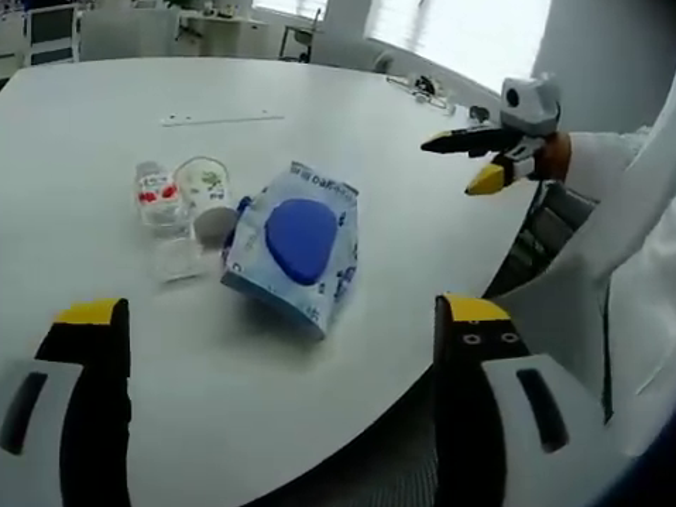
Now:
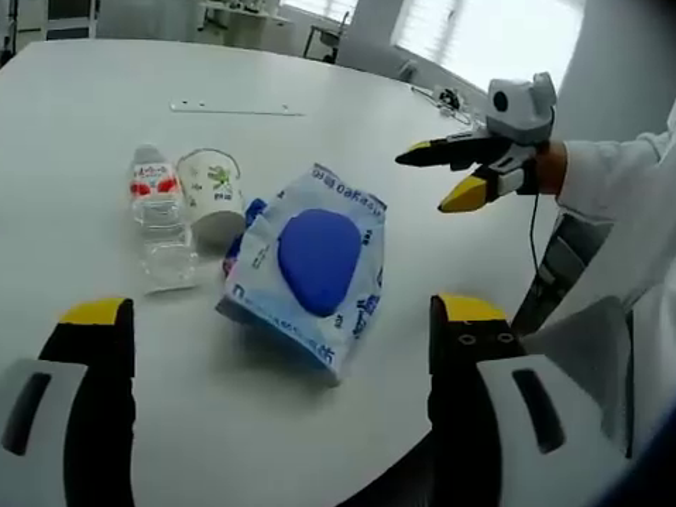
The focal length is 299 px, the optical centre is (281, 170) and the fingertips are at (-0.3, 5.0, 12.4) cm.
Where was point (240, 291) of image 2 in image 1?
[238, 268]
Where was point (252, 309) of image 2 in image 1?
[249, 279]
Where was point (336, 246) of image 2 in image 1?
[315, 228]
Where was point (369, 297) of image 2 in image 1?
[346, 268]
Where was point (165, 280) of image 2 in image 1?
[175, 270]
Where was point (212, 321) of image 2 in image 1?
[215, 299]
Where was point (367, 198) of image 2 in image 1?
[340, 186]
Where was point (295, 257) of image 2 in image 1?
[280, 239]
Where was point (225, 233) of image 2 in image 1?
[221, 227]
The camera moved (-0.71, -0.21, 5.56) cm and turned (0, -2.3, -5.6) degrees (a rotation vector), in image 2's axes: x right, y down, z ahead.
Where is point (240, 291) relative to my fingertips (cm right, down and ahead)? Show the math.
Match in image 1: (238, 268)
Lens distortion: too large to triangulate
Depth by eye ≈ 18.1 cm
Right of the camera ≈ -2.7 cm
Down from the camera ≈ 7.8 cm
Offset = (right, down, depth) - fingertips = (-2.7, 7.8, 18.1) - (-0.3, 5.0, 12.4) = (-2.4, 2.8, 5.7) cm
Would closing now pinch that exact spot? no
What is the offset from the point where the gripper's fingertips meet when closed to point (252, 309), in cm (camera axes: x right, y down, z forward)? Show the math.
Match in image 1: (249, 279)
Lens distortion: too large to triangulate
Depth by eye ≈ 17.1 cm
Right of the camera ≈ -1.8 cm
Down from the camera ≈ 8.6 cm
Offset = (right, down, depth) - fingertips = (-1.8, 8.6, 17.1) - (-0.3, 5.0, 12.4) = (-1.5, 3.6, 4.7) cm
Would closing now pinch that exact spot? no
